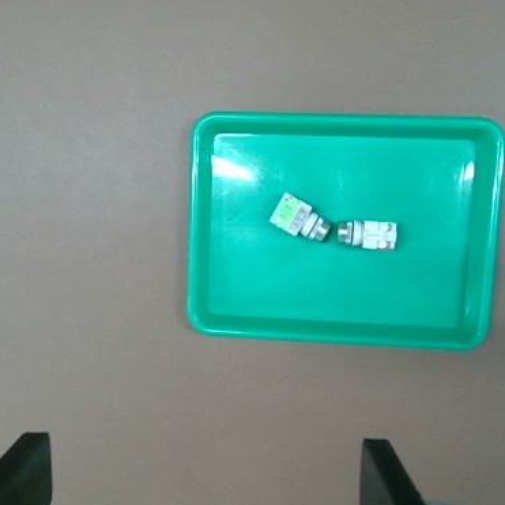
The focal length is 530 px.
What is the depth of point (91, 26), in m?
0.605
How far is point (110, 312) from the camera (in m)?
0.645
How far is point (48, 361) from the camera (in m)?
0.661
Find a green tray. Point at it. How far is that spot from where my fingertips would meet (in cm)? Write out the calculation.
Where the fingertips would meet: at (206, 469), depth ≈ 16.4 cm
Green tray: at (424, 174), depth ≈ 58.6 cm
Forward = object depth - fingertip depth = 58.6 - 16.4 = 42.2 cm
Right of the fingertips ≈ 21.6 cm
Down from the fingertips ≈ -16.8 cm
Straight-line distance = √(forward² + right² + down²) = √(42.2² + 21.6² + (-16.8)²) = 50.3 cm
